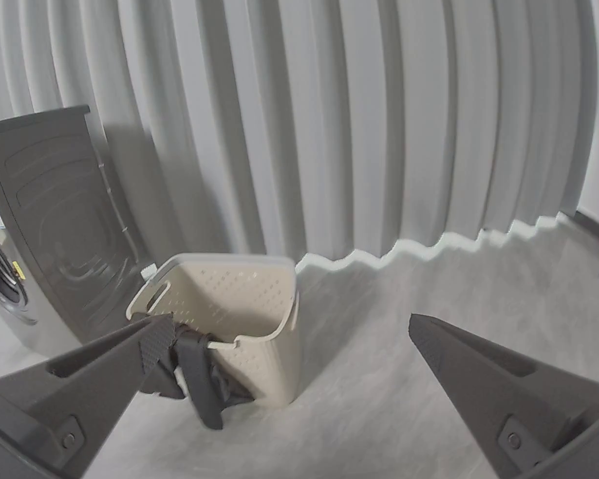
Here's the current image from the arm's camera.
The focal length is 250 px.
The point at x=305, y=190 has a depth from the camera of 97 cm.
The distance from the camera to the point at x=212, y=104 is 72 cm.
The point at x=162, y=256 lies at roughly 109 cm from the camera.
Seen from the camera, the point at x=234, y=383 lies at a depth of 53 cm.
The point at x=371, y=373 is at a depth of 70 cm.
The picture puts the point at x=392, y=121 at a depth of 80 cm.
Measured from the camera, the point at x=273, y=40 is 66 cm away.
